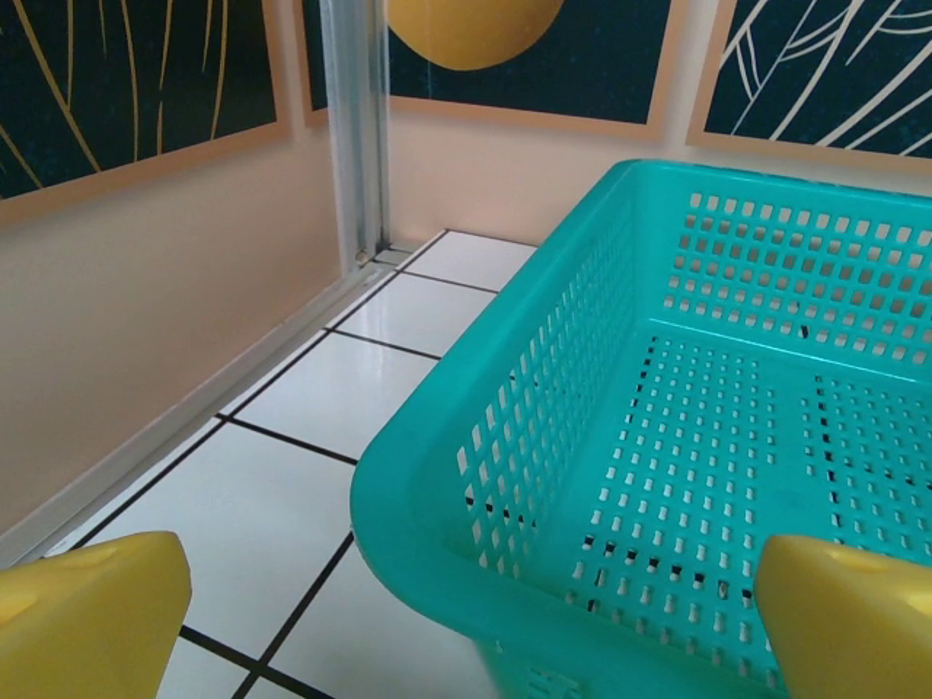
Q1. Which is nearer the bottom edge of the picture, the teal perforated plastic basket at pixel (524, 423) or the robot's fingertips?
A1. The robot's fingertips are nearer the bottom of the picture than the teal perforated plastic basket at pixel (524, 423).

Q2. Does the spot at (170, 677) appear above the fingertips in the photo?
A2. No.

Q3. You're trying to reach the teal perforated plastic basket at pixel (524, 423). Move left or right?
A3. Should be right.

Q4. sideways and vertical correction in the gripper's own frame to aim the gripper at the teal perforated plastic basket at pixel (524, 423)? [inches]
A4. The gripper should go 0.8 inches to the right and 1.7 inches down.

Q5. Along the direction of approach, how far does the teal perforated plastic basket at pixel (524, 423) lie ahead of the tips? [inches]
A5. Roughly 4.1 inches ahead of the tips.

